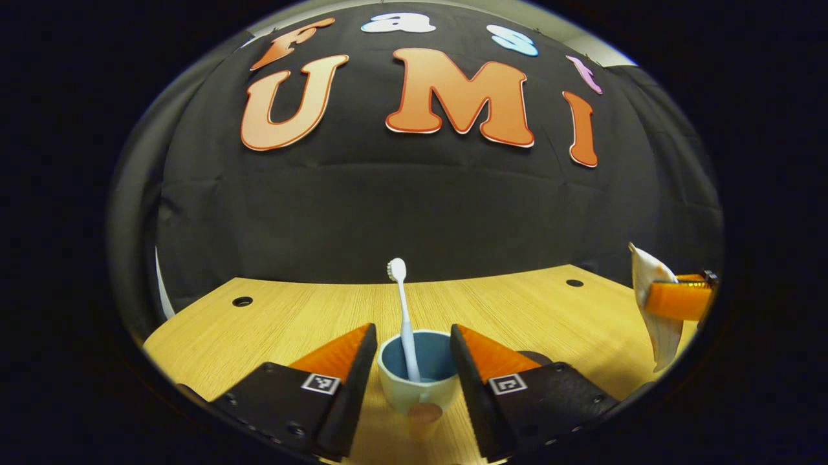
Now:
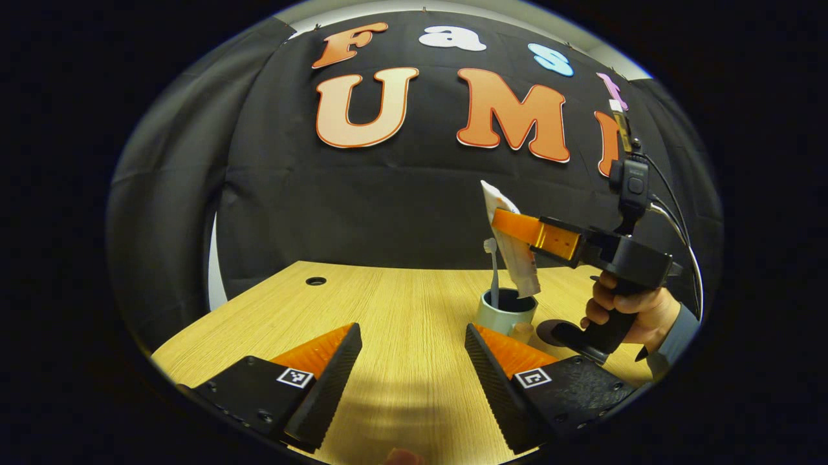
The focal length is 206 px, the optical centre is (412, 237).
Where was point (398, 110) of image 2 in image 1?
[319, 101]
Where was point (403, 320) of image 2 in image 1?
hidden
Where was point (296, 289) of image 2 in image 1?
[221, 311]
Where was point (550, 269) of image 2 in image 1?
[516, 275]
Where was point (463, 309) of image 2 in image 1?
hidden
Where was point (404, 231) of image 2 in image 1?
[331, 241]
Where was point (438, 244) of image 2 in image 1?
[373, 254]
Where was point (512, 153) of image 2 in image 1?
[459, 138]
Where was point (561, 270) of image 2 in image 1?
[530, 274]
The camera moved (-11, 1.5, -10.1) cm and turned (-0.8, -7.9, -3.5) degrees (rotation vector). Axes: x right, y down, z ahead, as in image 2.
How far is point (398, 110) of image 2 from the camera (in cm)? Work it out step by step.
Same point in image 1: (319, 101)
Lens distortion: too large to triangulate
Depth: about 49.0 cm
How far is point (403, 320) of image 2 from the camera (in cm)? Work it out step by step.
Same point in image 1: hidden, so can't triangulate
Depth: about 37.2 cm
